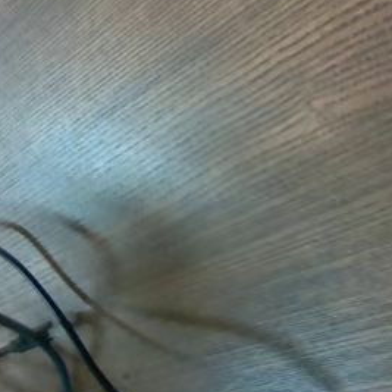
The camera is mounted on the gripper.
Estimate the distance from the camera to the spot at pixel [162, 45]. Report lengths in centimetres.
18.5cm
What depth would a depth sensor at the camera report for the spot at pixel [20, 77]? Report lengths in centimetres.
22.0cm
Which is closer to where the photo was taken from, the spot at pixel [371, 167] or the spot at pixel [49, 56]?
the spot at pixel [371, 167]
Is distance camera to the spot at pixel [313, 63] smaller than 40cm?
yes
